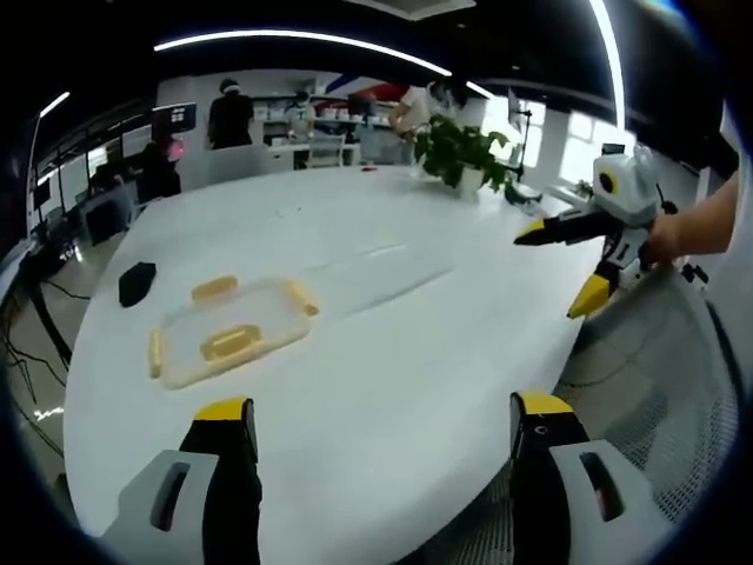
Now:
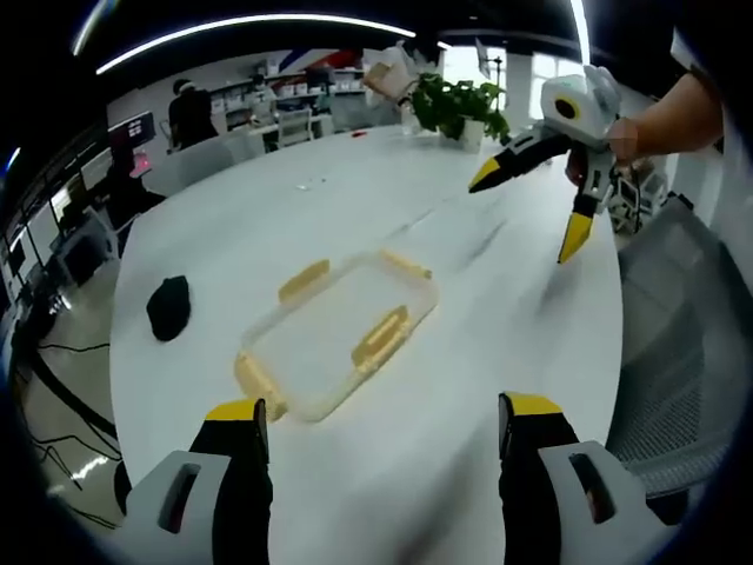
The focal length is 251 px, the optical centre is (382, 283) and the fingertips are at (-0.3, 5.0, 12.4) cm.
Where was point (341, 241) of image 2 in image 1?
[277, 264]
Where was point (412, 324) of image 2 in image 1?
[271, 346]
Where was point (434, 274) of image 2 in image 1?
[321, 311]
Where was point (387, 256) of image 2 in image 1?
[292, 286]
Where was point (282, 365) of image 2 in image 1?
[175, 345]
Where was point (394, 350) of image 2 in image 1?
[248, 360]
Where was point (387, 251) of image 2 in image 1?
[295, 282]
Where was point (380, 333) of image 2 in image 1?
[226, 340]
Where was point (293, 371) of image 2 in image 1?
[179, 351]
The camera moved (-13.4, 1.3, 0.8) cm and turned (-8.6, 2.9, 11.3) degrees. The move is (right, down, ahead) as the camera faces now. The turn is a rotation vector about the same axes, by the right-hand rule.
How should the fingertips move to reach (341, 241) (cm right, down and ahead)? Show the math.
Match in image 1: (277, 264)
Lens distortion: too large to triangulate
Estimated depth ≈ 31.9 cm
Right of the camera = (x - centre x) * depth / focal length = (341 - 382) * 31.9 / 251 = -5.2 cm
Down from the camera = (y - centre y) * depth / focal length = (241 - 283) * 31.9 / 251 = -5.3 cm
Offset = (right, down, depth) - fingertips = (-5.2, -5.3, 31.9) - (-0.3, 5.0, 12.4) = (-4.9, -10.3, 19.5) cm
If I closed now, would that point be between the fingertips? no
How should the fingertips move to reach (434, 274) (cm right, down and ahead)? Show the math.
Match in image 1: (321, 311)
Lens distortion: small
With the camera's turn undone = (321, 311) rotated by (8.6, -2.9, -11.3) degrees = (311, 286)
Parallax in x = 311 - 434 = -123 px
Pixels from centre = 311 - 382 = -71 px
Depth = (focal length * move right - pixels from centre * move ahead) / parallax = (251 * (-13.4) - (-71) * 0.8) / (-123) = (-3363.4 - (-56.8)) / (-123) = -3306.6 / (-123) = 26.9 cm
Right of the camera ≈ 5.7 cm
Down from the camera ≈ -0.9 cm
Offset = (right, down, depth) - fingertips = (5.7, -0.9, 26.9) - (-0.3, 5.0, 12.4) = (6.0, -5.9, 14.5) cm
If I closed now, would that point be between the fingertips? no
